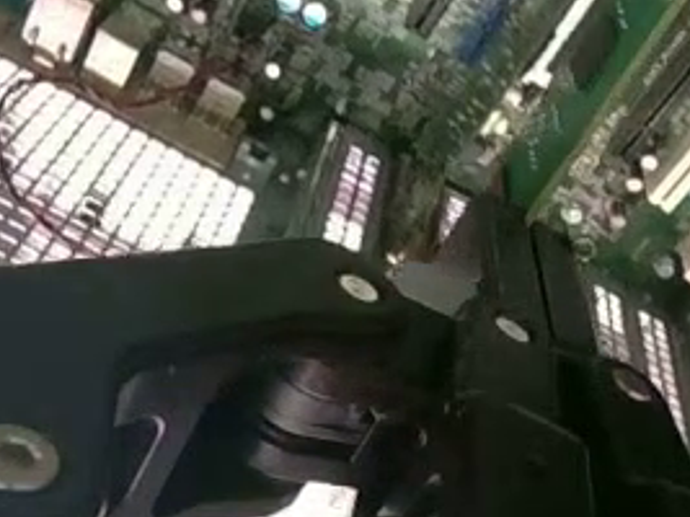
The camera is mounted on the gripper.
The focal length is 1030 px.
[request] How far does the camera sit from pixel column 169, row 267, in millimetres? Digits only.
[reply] 106
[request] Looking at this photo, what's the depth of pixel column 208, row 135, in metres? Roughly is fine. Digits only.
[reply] 0.35
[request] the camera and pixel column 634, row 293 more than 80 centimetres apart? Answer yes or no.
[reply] No.
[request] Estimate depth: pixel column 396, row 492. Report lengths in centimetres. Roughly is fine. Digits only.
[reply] 11
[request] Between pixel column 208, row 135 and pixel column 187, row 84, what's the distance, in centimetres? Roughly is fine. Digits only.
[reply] 2
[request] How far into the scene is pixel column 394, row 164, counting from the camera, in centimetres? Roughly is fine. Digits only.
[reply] 35
